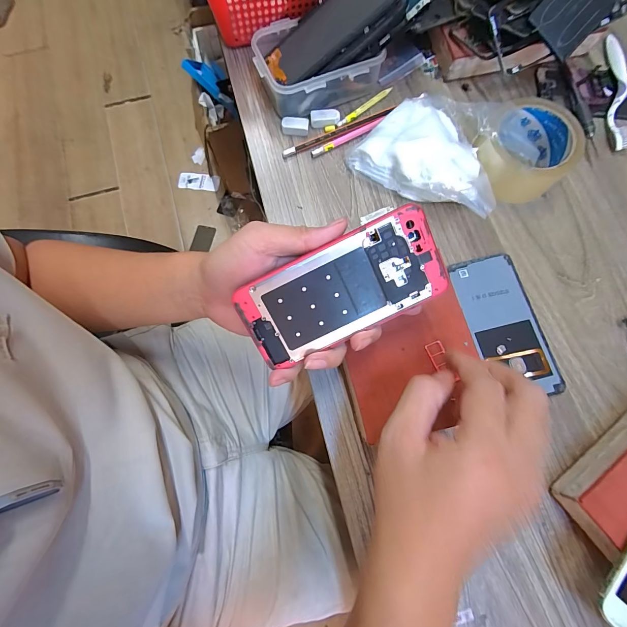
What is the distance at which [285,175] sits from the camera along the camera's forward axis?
383 mm

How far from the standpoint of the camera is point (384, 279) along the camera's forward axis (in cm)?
24.6

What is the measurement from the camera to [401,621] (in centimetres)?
17.6

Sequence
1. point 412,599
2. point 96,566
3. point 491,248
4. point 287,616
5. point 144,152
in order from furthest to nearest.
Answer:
1. point 144,152
2. point 287,616
3. point 491,248
4. point 96,566
5. point 412,599

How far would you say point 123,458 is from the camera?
0.29 meters

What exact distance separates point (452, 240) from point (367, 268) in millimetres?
171

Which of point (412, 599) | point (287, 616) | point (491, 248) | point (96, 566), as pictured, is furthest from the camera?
point (287, 616)

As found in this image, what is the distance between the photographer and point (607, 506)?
0.26 metres

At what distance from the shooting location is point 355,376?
0.28 m

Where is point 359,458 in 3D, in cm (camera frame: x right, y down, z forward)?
(4.3, 13.5, 30.3)

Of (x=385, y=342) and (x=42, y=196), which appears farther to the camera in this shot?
(x=42, y=196)

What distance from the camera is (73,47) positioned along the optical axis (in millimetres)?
1391

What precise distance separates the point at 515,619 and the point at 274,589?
0.26m

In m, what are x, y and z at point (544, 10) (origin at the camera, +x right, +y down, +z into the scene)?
(0.250, -0.329, 0.352)

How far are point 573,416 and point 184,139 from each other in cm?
146.1

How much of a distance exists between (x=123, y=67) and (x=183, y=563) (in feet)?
5.84

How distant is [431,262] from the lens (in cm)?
24.3

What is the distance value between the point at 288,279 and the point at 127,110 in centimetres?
155.8

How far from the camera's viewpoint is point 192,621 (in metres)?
0.36

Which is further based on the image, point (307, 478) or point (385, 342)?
point (307, 478)

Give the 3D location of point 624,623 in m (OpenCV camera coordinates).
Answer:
(0.219, 0.219, 0.229)

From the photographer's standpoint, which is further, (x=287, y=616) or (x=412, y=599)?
(x=287, y=616)

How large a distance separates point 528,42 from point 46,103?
174.4cm
